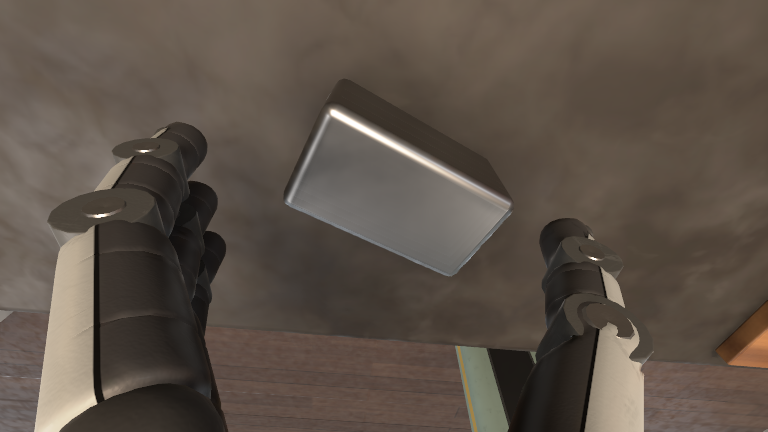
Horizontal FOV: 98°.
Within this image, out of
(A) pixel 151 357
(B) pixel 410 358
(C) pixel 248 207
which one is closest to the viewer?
(A) pixel 151 357

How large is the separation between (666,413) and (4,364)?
3.889 meters

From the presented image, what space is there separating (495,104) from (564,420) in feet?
0.461

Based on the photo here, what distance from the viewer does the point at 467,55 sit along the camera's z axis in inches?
6.05

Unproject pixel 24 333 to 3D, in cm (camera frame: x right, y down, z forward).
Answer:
(-183.4, 59.9, 170.7)

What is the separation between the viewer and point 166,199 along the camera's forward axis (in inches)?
3.25

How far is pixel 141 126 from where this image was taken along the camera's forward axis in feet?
0.568

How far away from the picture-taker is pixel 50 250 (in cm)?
21.9

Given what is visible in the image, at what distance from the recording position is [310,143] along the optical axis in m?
0.126

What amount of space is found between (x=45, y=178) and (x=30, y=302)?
122 mm

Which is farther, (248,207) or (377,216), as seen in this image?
(248,207)

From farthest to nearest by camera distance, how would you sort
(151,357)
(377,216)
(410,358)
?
(410,358) → (377,216) → (151,357)

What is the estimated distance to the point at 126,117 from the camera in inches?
6.71

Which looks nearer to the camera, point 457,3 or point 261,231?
point 457,3

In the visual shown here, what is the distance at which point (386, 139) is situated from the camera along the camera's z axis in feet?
0.409

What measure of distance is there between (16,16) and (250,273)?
0.166 meters

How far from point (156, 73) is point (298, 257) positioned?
124 millimetres

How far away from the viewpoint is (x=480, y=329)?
0.847 feet

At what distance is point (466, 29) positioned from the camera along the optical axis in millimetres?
148

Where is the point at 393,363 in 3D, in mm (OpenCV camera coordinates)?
(52, 803, 1821)

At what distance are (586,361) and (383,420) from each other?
8.030 ft

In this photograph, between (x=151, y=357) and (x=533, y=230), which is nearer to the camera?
(x=151, y=357)

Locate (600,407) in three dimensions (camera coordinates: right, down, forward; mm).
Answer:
(42, 37, 65)
